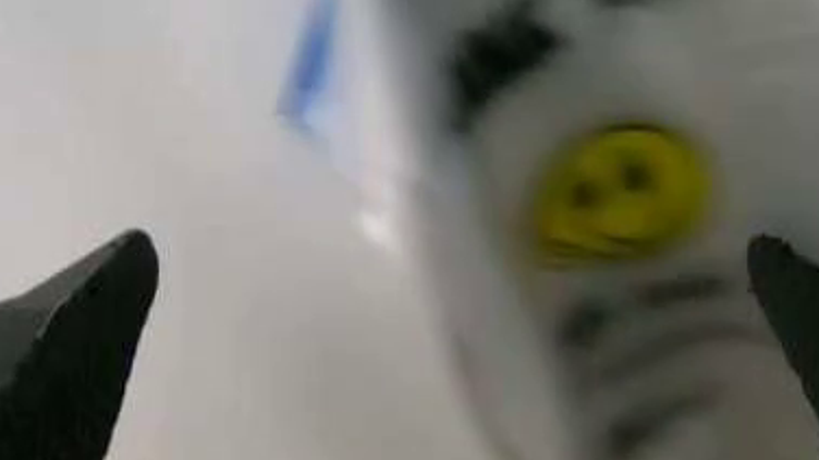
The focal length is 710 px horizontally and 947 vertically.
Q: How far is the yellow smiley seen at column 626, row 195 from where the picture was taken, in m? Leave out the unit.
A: 0.379
